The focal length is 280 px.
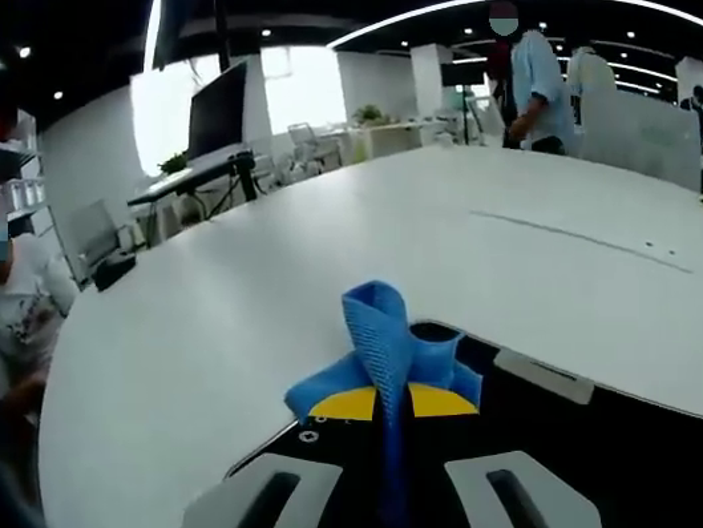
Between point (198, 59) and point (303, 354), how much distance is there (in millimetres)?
4987

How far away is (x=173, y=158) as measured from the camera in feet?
6.760

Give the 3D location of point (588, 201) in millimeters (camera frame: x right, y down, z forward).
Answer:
(359, -97, 310)

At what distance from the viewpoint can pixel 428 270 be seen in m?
0.232

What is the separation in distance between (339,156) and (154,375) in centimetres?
445.1

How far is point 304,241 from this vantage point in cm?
33.4

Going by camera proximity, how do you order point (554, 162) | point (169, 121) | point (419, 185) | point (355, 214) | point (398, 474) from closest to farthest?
point (398, 474) → point (355, 214) → point (419, 185) → point (554, 162) → point (169, 121)

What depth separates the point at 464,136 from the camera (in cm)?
322.8

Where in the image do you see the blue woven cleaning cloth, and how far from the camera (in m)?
[386,359], 0.113 m

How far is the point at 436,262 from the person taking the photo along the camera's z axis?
24.1 centimetres

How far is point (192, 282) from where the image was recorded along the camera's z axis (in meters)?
0.295

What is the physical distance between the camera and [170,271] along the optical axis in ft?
1.109

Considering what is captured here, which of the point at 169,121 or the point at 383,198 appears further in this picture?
the point at 169,121

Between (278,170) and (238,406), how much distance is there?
4647 millimetres

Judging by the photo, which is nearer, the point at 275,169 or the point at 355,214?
the point at 355,214

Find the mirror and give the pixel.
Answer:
(601, 448)

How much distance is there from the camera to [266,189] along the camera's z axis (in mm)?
4229

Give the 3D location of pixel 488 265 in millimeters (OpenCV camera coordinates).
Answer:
(117, 1, 221)

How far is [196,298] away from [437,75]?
620.2 cm
